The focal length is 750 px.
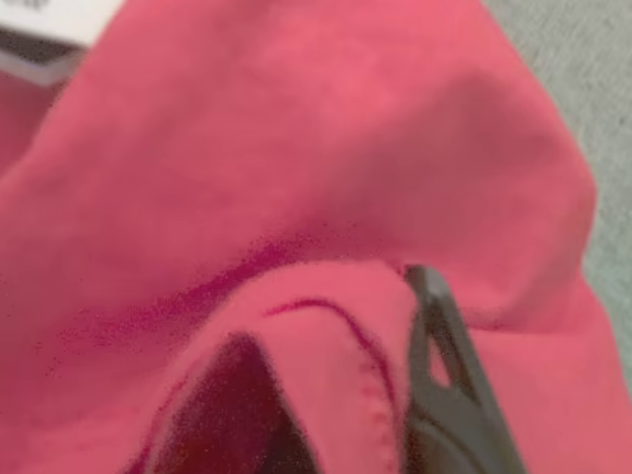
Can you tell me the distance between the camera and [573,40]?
17.5 centimetres

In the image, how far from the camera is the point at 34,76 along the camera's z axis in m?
0.103

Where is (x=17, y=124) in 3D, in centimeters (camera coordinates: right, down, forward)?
(-3.9, -1.5, 10.3)

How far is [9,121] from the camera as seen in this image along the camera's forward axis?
4.04 inches

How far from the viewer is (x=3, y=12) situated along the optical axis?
0.308 feet

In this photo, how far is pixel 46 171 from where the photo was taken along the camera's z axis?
0.083 metres

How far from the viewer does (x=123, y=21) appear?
0.294 feet

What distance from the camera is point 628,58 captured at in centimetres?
18.0

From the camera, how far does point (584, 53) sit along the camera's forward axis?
0.174m

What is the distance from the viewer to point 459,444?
0.072 m

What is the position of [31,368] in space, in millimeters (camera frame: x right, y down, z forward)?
(-31, 15, 85)

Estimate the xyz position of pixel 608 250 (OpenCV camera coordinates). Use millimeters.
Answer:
(58, 3, 143)
